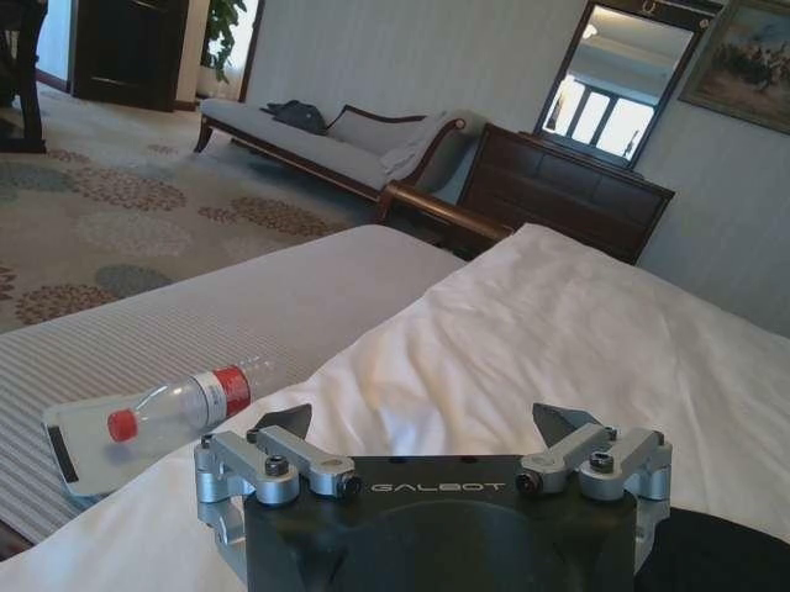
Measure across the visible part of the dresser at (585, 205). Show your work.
Real span ≈ 108.1 cm
Opposite edges: (473, 163), (651, 230)
Span in the image = √((651 - 473)² + (230 - 163)²) = 190 px
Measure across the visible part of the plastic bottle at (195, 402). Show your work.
Real span ≈ 19.9 cm
Opposite edges: (116, 442), (272, 364)
Span in the image = √((272 - 116)² + (442 - 364)²) = 174 px
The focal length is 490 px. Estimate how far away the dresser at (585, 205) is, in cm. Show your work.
Distance from the camera = focal length · real span / span in the image = 490 · 108.1 / 190 = 278.8 cm
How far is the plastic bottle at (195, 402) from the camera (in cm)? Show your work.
Distance from the camera = focal length · real span / span in the image = 490 · 19.9 / 174 = 56.0 cm
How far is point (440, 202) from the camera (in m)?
1.69
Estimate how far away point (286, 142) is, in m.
3.10
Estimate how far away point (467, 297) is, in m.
0.82
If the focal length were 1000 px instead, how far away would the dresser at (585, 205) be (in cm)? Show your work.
Distance from the camera = focal length · real span / span in the image = 1000 · 108.1 / 190 = 568.9 cm
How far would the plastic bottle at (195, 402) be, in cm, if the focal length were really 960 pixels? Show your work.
Distance from the camera = focal length · real span / span in the image = 960 · 19.9 / 174 = 109.8 cm
